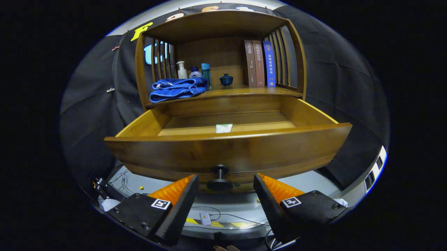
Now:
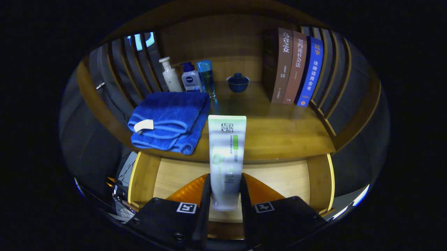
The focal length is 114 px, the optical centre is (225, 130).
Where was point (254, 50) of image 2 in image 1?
[235, 61]
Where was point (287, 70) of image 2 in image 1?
[253, 63]
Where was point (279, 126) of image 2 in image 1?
[254, 89]
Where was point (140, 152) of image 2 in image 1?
[150, 109]
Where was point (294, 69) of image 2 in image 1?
[257, 62]
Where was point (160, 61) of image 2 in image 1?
[178, 63]
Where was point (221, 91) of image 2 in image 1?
[215, 86]
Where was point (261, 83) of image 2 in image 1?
[242, 83]
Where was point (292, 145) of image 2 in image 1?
[264, 91]
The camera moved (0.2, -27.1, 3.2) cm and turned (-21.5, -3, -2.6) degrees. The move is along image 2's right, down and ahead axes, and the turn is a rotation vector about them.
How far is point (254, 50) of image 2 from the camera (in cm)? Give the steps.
Same point in image 1: (235, 61)
Lens distortion: too large to triangulate
Depth by eye: about 28.8 cm
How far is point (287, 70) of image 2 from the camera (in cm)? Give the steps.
Same point in image 1: (253, 63)
Lens distortion: too large to triangulate
Depth by eye: about 20.7 cm
